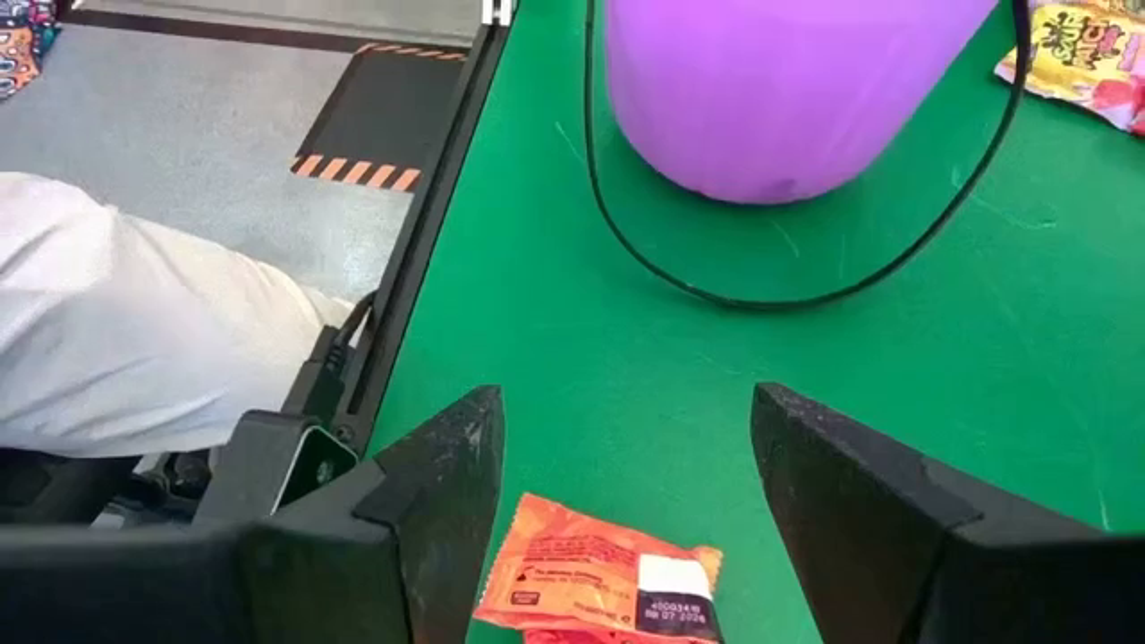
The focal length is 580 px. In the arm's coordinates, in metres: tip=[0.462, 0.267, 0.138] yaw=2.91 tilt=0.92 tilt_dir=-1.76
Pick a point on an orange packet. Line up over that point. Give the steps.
Orange packet: at (591, 578)
Where the gripper would land: (615, 540)
Gap right in the picture ≈ -0.009 m
Gap up in the picture ≈ -0.013 m
Picture right, in the arm's axes = (cos(yaw), sin(yaw)) = (cos(2.91), sin(2.91)) = (-0.973, 0.230)
Picture up, in the arm's axes = (-sin(yaw), cos(yaw)) = (-0.230, -0.973)
Move = gap right × picture right + gap up × picture up = -0.009 × (-0.973, 0.230) + (-0.013) × (-0.230, -0.973) = (0.012, 0.011) m
Goal = tip + move = (0.462, 0.267) + (0.012, 0.011) = (0.474, 0.278) m
Length of the move = √(0.012² + 0.011²) = 0.016 m
Already lined up (within 0.02 m)? 0.016 < 0.02, so yes
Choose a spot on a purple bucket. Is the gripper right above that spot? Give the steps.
Purple bucket: at (770, 90)
Where the gripper would land: (615, 540)
Gap right in the picture ≈ 0.061 m
Gap up in the picture ≈ 0.145 m
Picture right, in the arm's axes = (cos(yaw), sin(yaw)) = (cos(2.91), sin(2.91)) = (-0.973, 0.230)
Picture up, in the arm's axes = (-sin(yaw), cos(yaw)) = (-0.230, -0.973)
Move = gap right × picture right + gap up × picture up = 0.061 × (-0.973, 0.230) + 0.145 × (-0.230, -0.973) = (-0.093, -0.127) m
Goal = tip + move = (0.462, 0.267) + (-0.093, -0.127) = (0.369, 0.140) m
Length of the move = √((-0.093)² + (-0.127)²) = 0.157 m
Lined up (within 0.02 m)? 0.157 ≥ 0.02, so no
